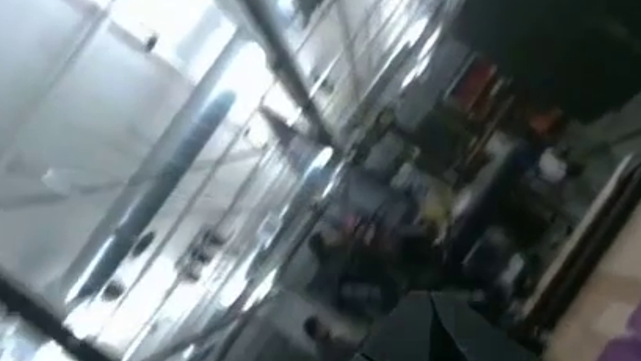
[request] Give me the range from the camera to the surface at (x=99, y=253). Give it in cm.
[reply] 378.9cm
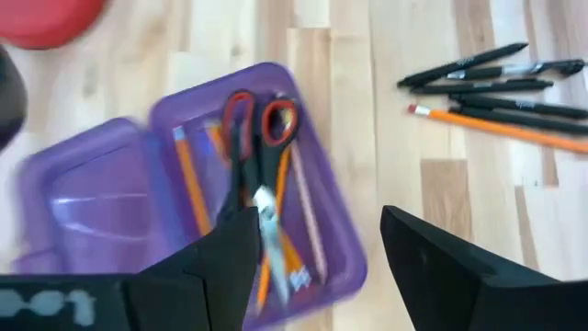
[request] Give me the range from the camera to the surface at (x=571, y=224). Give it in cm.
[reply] 27.9cm
